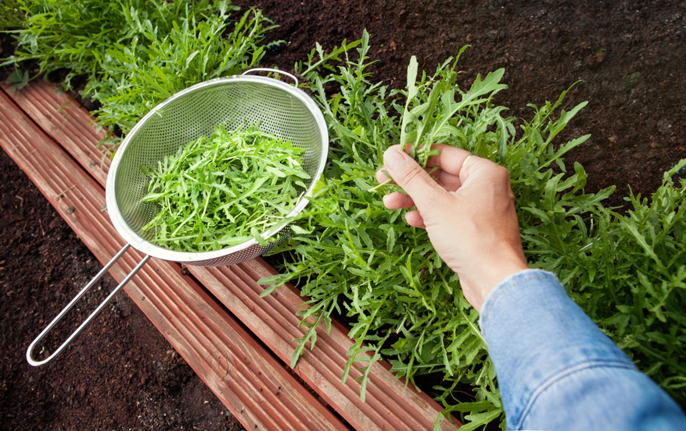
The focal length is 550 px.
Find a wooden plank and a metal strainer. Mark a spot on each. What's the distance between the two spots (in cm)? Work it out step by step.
Wooden plank: pixel (266, 309), depth: about 53.5 cm
Metal strainer: pixel (176, 133), depth: about 60.5 cm
Offset in the image plane: about 21.0 cm
Depth offset = 60.5 - 53.5 = 7.0 cm
Total distance = sqrt(offset in the image plane^2 + depth offset^2) = sqrt(21.0^2 + 7.0^2) = 22.1 cm
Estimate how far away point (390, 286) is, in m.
0.47
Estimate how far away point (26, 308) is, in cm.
71.7
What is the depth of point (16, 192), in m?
0.81
